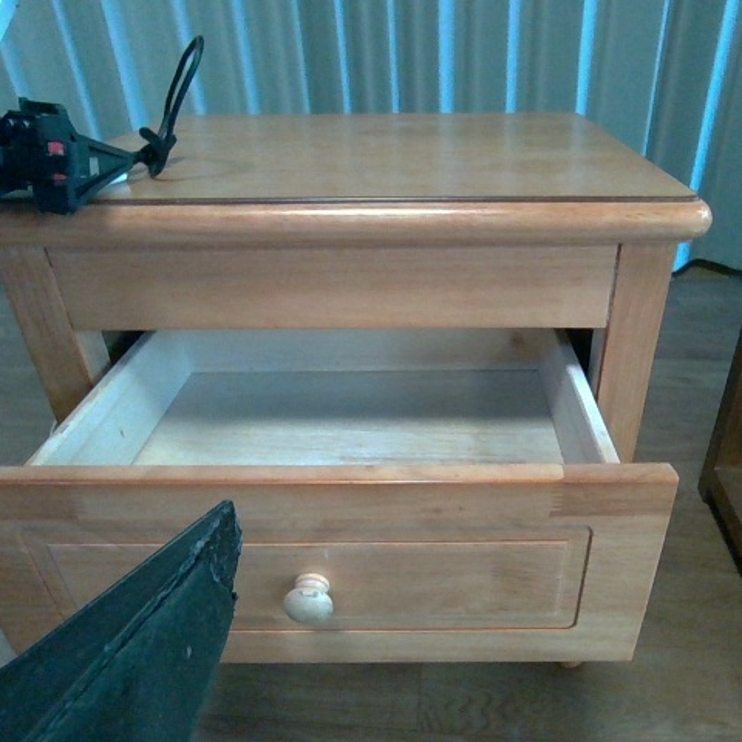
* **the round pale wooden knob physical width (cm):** 2
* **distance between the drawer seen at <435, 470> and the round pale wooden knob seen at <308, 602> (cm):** 10
